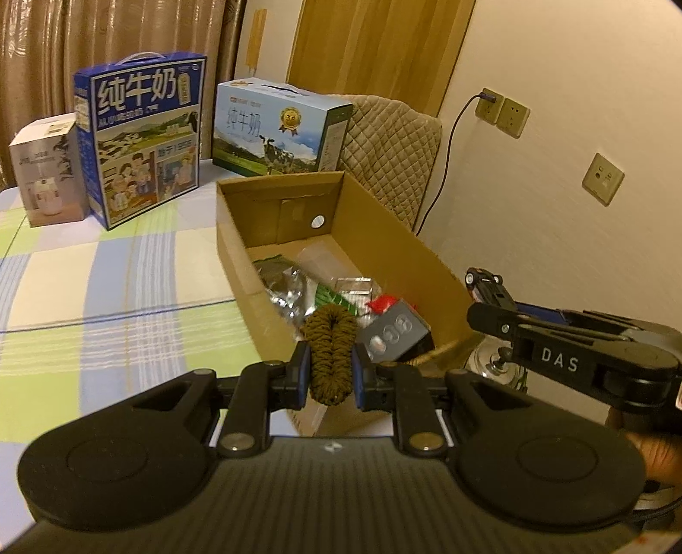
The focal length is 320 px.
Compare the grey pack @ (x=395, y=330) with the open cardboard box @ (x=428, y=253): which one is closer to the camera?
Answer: grey pack
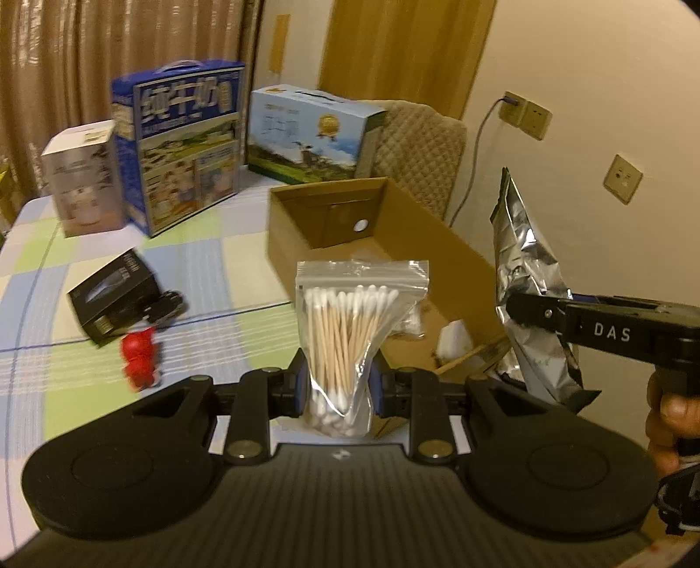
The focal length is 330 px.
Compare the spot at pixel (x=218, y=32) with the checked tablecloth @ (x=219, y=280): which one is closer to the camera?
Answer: checked tablecloth @ (x=219, y=280)
